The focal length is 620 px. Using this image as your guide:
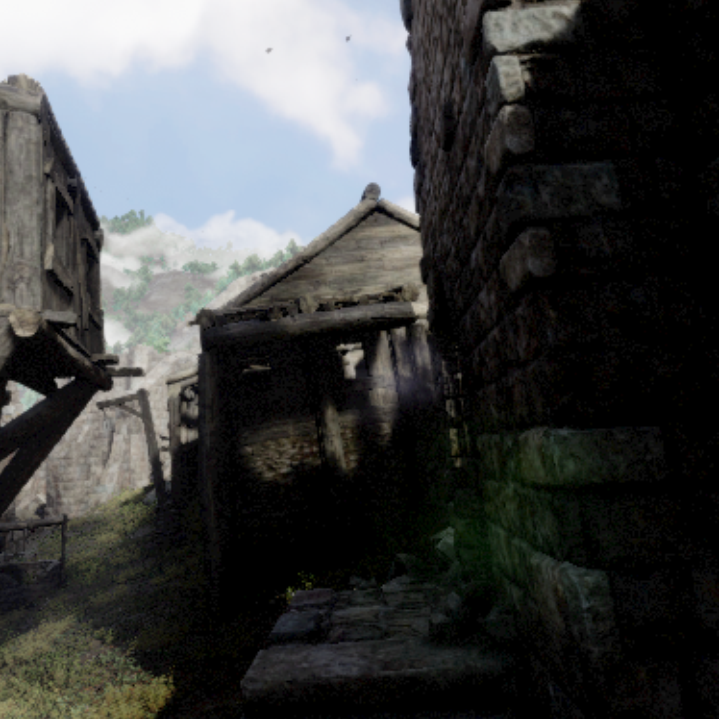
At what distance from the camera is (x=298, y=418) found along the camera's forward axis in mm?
14829

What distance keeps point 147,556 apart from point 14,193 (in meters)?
14.2

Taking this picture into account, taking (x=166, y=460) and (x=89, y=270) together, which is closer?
(x=89, y=270)

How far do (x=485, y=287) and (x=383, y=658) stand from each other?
133 inches

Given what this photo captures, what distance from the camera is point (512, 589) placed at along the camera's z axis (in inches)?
220

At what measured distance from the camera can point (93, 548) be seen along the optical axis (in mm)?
21442

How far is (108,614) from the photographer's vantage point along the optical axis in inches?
530

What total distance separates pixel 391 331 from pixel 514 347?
10.9 meters

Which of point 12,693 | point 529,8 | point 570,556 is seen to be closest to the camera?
point 570,556

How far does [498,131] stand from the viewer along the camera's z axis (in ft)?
13.3

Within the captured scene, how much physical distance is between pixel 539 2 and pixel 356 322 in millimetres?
9388

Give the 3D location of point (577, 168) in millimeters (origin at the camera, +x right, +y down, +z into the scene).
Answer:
(1414, -1253, 3908)

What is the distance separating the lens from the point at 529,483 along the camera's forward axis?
438 centimetres

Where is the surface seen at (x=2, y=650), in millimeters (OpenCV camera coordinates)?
(-6815, 5464, 12326)

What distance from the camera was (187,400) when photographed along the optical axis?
26.3 metres

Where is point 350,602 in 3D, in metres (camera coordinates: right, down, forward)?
(-0.12, 3.01, 8.18)

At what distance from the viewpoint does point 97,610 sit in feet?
46.4

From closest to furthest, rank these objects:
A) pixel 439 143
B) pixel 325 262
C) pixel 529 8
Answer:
pixel 529 8 → pixel 439 143 → pixel 325 262

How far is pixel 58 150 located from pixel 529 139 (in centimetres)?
688

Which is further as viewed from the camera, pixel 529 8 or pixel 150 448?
pixel 150 448

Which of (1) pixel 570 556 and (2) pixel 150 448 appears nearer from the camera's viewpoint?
(1) pixel 570 556

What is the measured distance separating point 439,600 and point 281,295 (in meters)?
9.32

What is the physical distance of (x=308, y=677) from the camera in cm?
555
